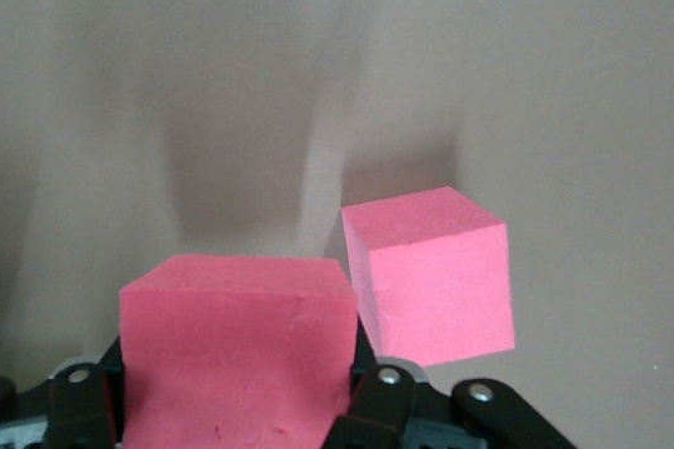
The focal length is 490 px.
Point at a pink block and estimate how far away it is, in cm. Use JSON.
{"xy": [428, 252], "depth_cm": 19.8}
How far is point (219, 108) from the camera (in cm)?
24.1
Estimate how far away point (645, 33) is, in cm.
24.7
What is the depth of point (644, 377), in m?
0.291
